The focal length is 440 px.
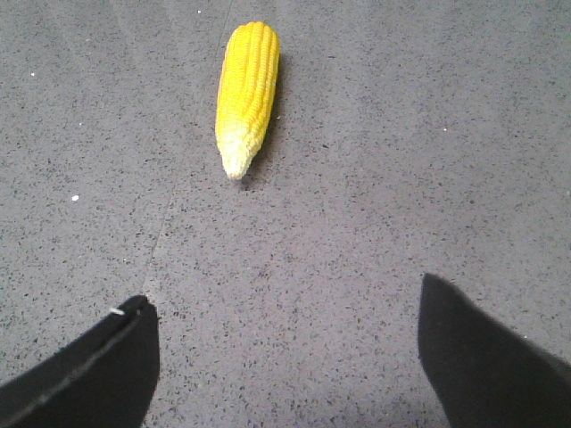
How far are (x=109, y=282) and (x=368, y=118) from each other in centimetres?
25.7

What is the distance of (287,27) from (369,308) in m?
0.346

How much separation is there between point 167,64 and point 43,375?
1.433 ft

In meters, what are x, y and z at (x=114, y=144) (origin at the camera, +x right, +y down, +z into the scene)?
(-0.151, -0.053, 0.396)

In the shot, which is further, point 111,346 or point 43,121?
point 43,121

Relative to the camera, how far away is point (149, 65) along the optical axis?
18.44 inches

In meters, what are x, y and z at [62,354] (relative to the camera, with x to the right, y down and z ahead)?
(-0.042, 0.029, 0.085)

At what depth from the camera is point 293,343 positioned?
27.8 cm

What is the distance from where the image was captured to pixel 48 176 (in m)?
0.375

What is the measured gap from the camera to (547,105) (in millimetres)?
398

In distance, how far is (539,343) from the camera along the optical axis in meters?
0.270

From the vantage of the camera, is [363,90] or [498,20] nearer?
[363,90]

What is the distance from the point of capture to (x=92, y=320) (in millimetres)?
295

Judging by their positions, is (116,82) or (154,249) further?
(116,82)

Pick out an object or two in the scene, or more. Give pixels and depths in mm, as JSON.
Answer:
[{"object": "corn", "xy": [247, 97], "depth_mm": 363}]

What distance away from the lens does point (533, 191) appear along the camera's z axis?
1.118ft

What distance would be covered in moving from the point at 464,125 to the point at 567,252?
0.137 meters

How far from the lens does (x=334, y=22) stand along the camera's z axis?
0.501 metres
